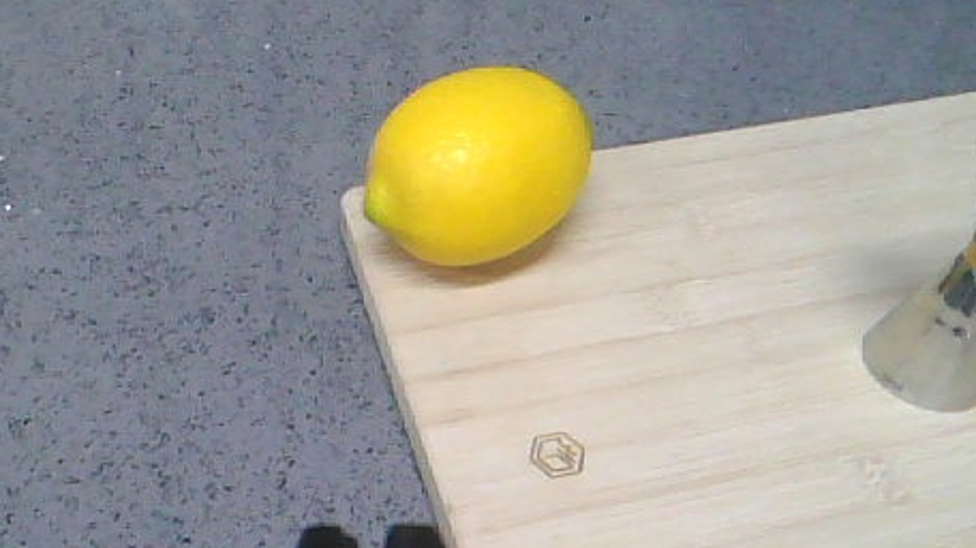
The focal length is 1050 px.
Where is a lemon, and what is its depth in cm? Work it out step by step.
Location: (478, 168)
Opposite edges: (369, 165), (587, 165)
Size in pixels = 587 - 369 = 218 px
Physical size: about 7.6 cm
Distance from the camera = focal length * physical size / size in pixels = 1050 * 7.6 / 218 = 36.6 cm
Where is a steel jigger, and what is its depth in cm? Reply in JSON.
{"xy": [934, 349], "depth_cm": 34.3}
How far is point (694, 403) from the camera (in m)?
0.347
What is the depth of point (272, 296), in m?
0.403
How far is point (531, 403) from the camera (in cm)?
34.6
